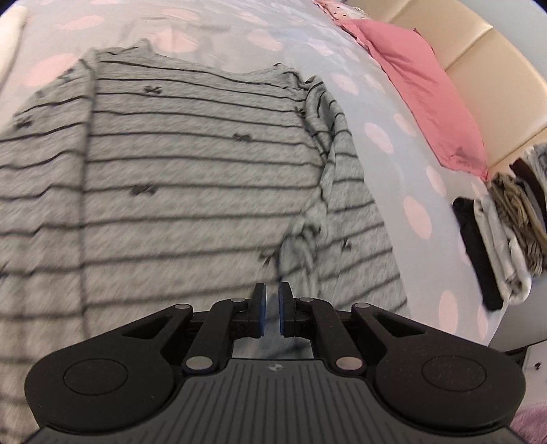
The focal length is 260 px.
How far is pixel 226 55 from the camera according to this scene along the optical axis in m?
0.297

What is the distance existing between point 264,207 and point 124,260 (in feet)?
0.382

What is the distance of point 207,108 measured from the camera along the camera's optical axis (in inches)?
8.90

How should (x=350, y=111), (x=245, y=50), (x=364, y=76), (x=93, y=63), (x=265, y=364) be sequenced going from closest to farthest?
1. (x=265, y=364)
2. (x=93, y=63)
3. (x=245, y=50)
4. (x=350, y=111)
5. (x=364, y=76)

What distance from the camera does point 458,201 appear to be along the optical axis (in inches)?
16.01

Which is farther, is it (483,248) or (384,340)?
(483,248)

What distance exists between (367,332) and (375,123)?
1.381 feet

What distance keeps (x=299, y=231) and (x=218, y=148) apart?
10.1 cm

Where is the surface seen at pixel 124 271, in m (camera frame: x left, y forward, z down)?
(0.094, 0.139, 0.027)

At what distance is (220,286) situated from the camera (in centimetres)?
16.6

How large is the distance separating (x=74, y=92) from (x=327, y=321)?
0.239 m

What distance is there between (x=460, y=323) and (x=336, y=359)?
36.5cm

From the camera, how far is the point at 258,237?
19.7cm

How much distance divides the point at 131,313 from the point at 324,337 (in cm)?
11.9

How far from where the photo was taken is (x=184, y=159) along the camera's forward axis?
192mm

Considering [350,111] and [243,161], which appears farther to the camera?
[350,111]

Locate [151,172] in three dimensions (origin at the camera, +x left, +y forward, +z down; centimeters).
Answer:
(9.3, 17.4, -4.2)

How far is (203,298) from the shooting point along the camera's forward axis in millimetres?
158

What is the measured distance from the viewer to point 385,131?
0.406 m

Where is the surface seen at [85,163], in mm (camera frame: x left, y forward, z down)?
(142, 150, -48)

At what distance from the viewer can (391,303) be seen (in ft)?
0.678

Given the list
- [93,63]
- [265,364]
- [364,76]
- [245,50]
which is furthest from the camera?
[364,76]

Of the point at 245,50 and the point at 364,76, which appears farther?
the point at 364,76
